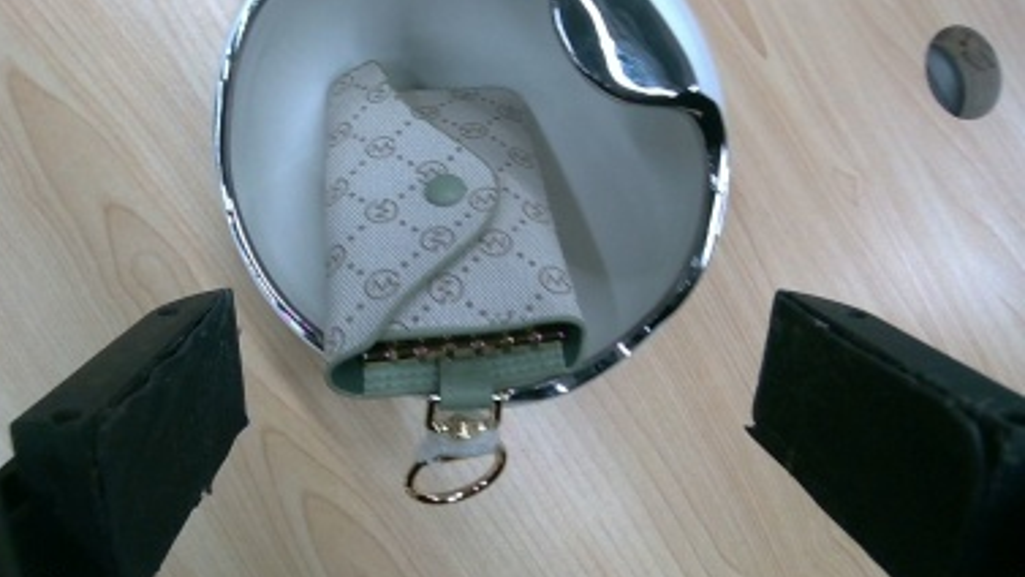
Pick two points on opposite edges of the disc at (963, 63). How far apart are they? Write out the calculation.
True size ≈ 4.9 cm
Edge pixels: (963, 25), (963, 118)
Apparent size = 118 - 25 = 93 px
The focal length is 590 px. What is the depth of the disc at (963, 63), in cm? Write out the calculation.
Distance = focal length · true size / apparent size = 590 · 4.9 / 93 = 31.1 cm
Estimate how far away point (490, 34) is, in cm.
19.8
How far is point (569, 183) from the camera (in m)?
0.189
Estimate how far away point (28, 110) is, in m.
0.205
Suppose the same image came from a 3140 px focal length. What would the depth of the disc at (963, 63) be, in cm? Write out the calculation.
Distance = focal length · true size / apparent size = 3140 · 4.9 / 93 = 165.4 cm
